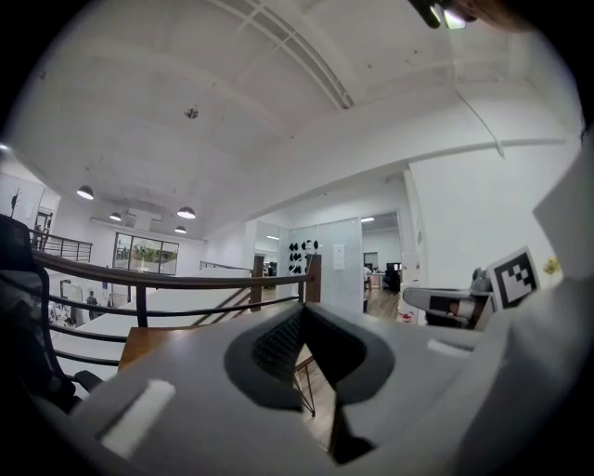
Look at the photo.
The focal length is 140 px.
### whats closer to the camera the spot at pixel 416,291 or the spot at pixel 238,178
The spot at pixel 416,291 is nearer.

### What's the z-distance of the spot at pixel 407,200 from the camera? (Unit: meters)
It's about 2.64 metres away.

### From where this photo was taken, how far away is the spot at pixel 185,140? (Unit: meters)
It's roughly 2.15 metres from the lens.

